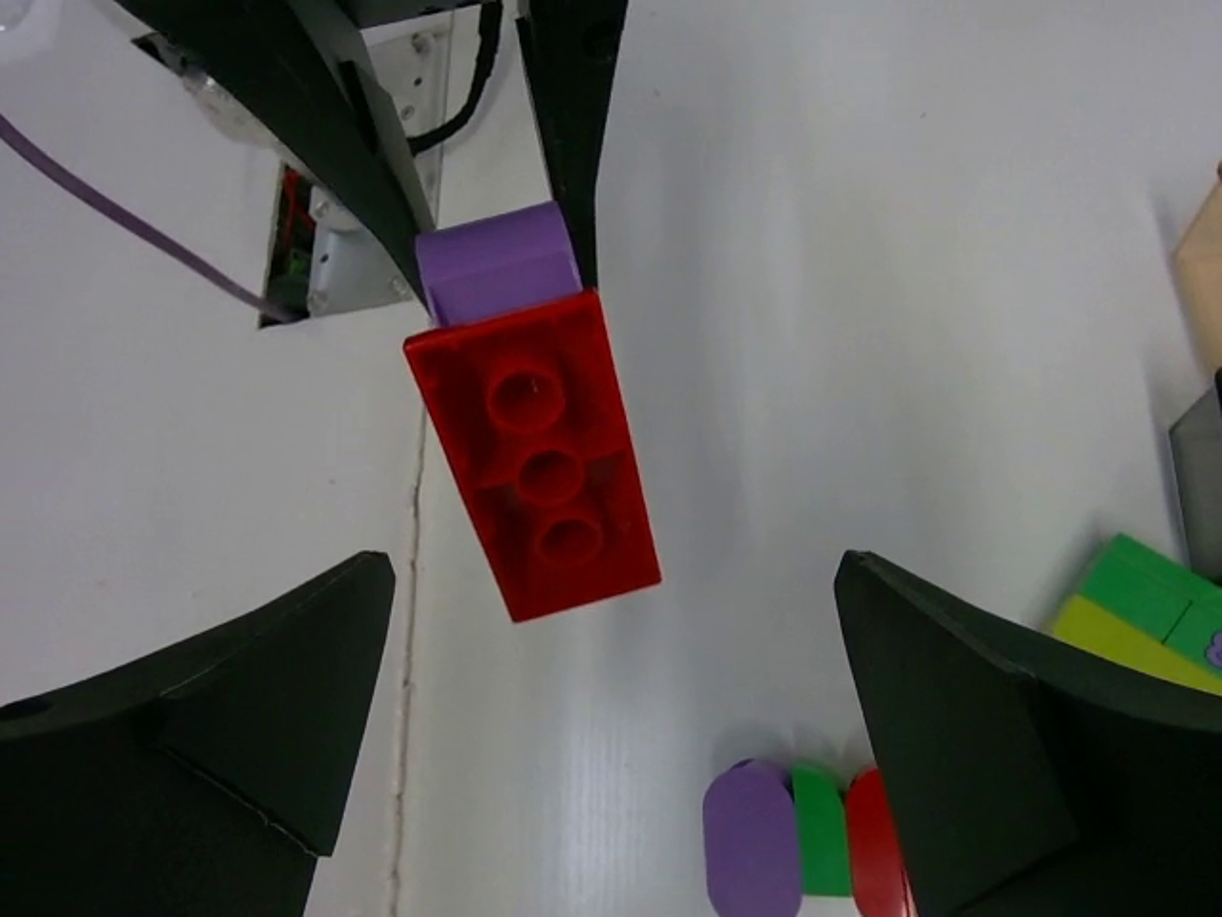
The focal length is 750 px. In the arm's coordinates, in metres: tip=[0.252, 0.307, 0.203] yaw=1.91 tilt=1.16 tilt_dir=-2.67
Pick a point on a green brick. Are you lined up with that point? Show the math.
Green brick: pixel (816, 793)
Spot straight below the gripper: (610, 576)
Gap right in the picture ≈ 0.022 m
Gap up in the picture ≈ -0.062 m
Picture right, in the arm's axes = (cos(yaw), sin(yaw)) = (cos(1.91), sin(1.91)) = (-0.333, 0.943)
Picture up, in the arm's axes = (-sin(yaw), cos(yaw)) = (-0.943, -0.333)
Move = gap right · picture right + gap up · picture up = 0.022 · (-0.333, 0.943) + (-0.062) · (-0.943, -0.333) = (0.051, 0.041) m
Target = tip + move = (0.252, 0.307) + (0.051, 0.041) = (0.303, 0.348) m
Length of the move = √(0.051² + 0.041²) = 0.065 m
Lined up (within 0.02 m)? 0.065 ≥ 0.02, so no
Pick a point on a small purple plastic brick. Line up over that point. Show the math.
Small purple plastic brick: pixel (510, 262)
Spot straight below the gripper: (610, 576)
Gap right in the picture ≈ -0.017 m
Gap up in the picture ≈ 0.064 m
Picture right, in the arm's axes = (cos(yaw), sin(yaw)) = (cos(1.91), sin(1.91)) = (-0.333, 0.943)
Picture up, in the arm's axes = (-sin(yaw), cos(yaw)) = (-0.943, -0.333)
Move = gap right · picture right + gap up · picture up = -0.017 · (-0.333, 0.943) + 0.064 · (-0.943, -0.333) = (-0.055, -0.037) m
Target = tip + move = (0.252, 0.307) + (-0.055, -0.037) = (0.197, 0.270) m
Length of the move = √((-0.055)² + (-0.037)²) = 0.066 m
Lined up before moving (within 0.02 m)? 0.066 ≥ 0.02, so no
